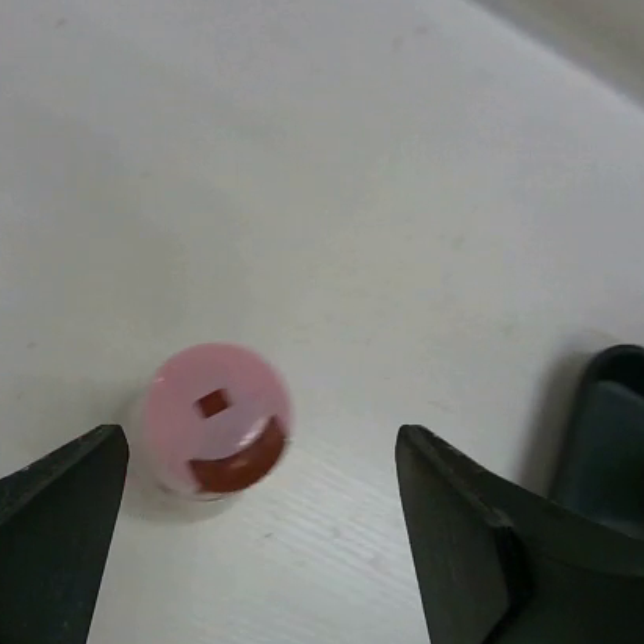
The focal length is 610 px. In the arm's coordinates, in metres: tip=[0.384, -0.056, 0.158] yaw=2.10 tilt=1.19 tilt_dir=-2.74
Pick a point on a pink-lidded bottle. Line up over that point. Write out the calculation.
Pink-lidded bottle: at (218, 414)
Going straight down, the gripper lands at: (226, 462)
Gap right in the image ≈ -0.002 m
Gap up in the image ≈ 0.014 m
Image right, in the arm's axes = (cos(yaw), sin(yaw)) = (cos(2.10), sin(2.10)) = (-0.505, 0.863)
Image up, in the arm's axes = (-sin(yaw), cos(yaw)) = (-0.863, -0.505)
Move = gap right × image right + gap up × image up = -0.002 × (-0.505, 0.863) + 0.014 × (-0.863, -0.505) = (-0.011, -0.009) m
Target = tip + move = (0.384, -0.056) + (-0.011, -0.009) = (0.373, -0.065) m
Distance to move = √((-0.011)² + (-0.009)²) = 0.014 m
Lined up before the move (within 0.02 m)? 0.014 < 0.02, so yes
